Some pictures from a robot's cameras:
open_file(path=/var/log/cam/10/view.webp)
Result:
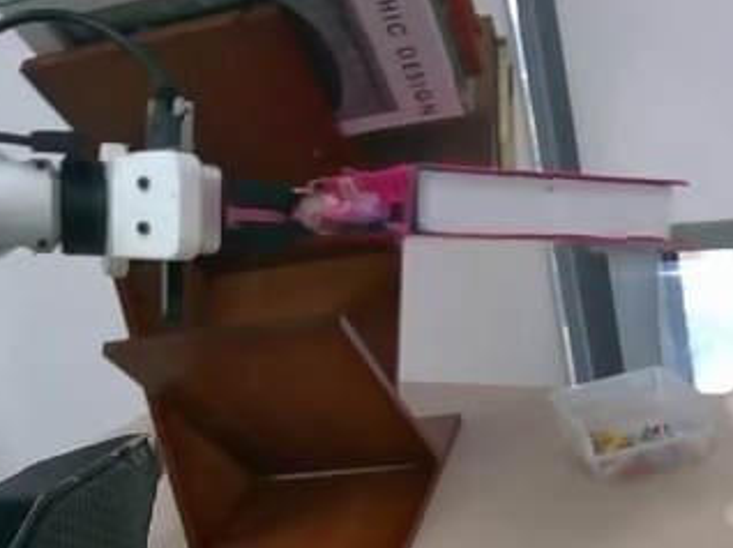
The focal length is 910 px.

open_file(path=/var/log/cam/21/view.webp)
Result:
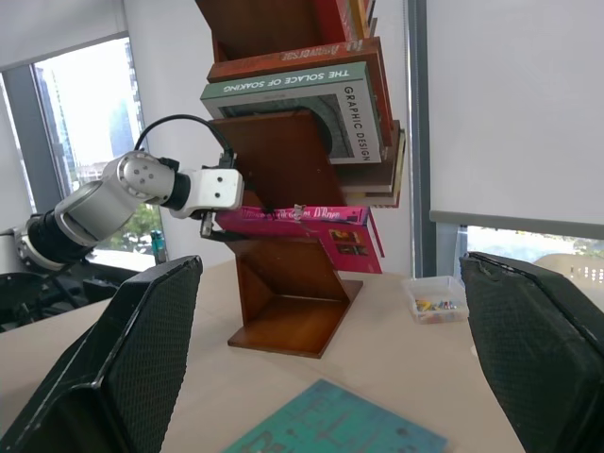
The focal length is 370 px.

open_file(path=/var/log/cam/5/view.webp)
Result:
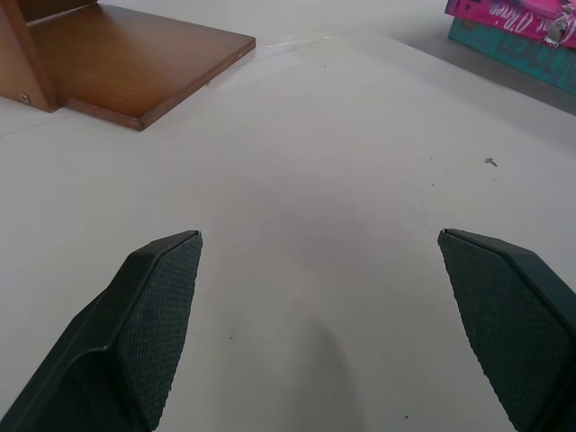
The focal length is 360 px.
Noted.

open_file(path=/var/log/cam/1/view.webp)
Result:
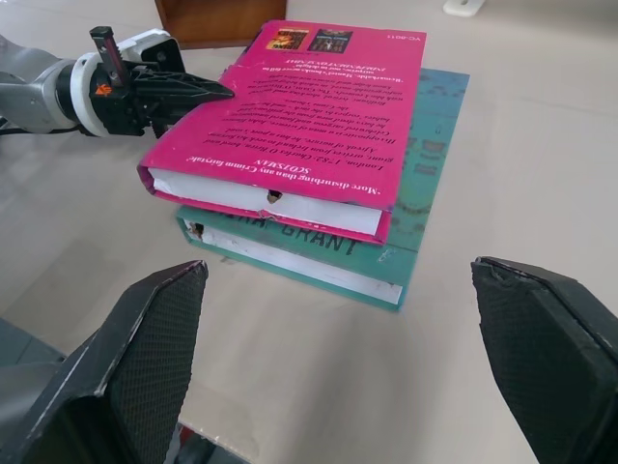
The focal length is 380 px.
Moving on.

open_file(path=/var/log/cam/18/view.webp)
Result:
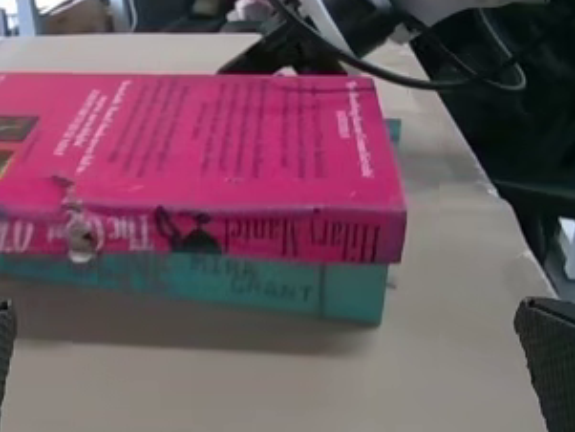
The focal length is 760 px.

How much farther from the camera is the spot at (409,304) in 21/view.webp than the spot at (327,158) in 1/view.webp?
406 mm.

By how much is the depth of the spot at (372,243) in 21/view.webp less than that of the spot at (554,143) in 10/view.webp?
466 mm.

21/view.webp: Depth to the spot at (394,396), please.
Approximately 440 mm.

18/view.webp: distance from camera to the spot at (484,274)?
Approximately 364 mm.

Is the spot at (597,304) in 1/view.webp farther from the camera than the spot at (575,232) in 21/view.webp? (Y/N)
N.

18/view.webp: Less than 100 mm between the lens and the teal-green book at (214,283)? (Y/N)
N.

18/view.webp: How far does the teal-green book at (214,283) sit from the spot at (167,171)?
Approximately 55 mm.

